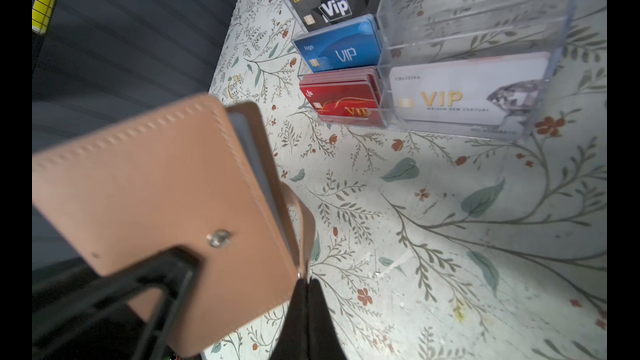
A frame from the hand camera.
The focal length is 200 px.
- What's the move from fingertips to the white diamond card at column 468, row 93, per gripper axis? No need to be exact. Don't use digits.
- Right eleven centimetres, up seven centimetres and forward eight centimetres
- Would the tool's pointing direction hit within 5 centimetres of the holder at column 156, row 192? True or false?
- False
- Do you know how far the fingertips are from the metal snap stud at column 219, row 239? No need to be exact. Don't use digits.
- Five centimetres
